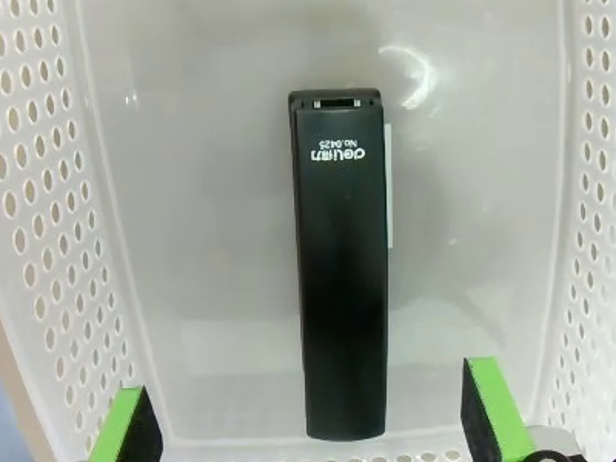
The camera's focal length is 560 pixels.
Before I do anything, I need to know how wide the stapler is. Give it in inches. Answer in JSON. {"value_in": 1.1}
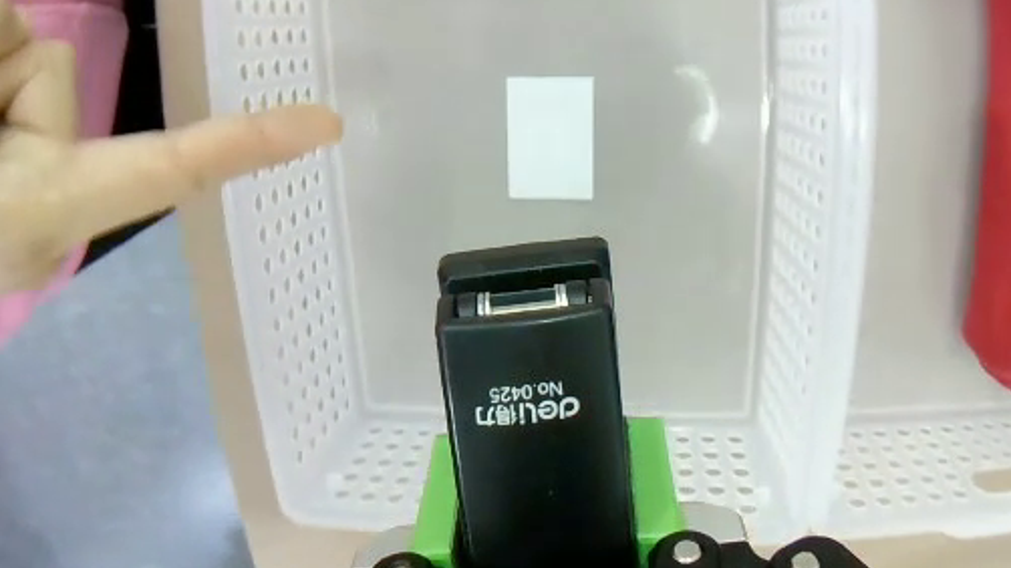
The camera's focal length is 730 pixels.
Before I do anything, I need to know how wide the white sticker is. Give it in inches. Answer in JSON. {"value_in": 1.4}
